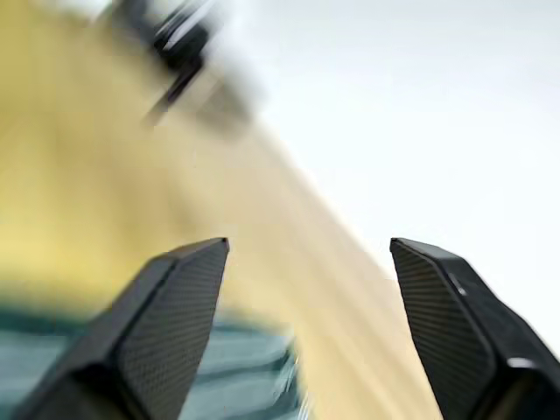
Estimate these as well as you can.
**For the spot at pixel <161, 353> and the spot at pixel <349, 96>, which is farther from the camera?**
The spot at pixel <349, 96>.

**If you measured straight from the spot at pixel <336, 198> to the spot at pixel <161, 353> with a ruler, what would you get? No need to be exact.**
71 cm.

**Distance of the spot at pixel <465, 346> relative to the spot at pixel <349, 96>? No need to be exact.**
80 cm.

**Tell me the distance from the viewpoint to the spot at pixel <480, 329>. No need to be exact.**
5 cm.

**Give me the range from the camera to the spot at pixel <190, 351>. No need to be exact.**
7 cm.

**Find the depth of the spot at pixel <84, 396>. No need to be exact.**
5 cm.

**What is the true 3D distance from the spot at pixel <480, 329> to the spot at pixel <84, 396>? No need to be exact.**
8 cm.

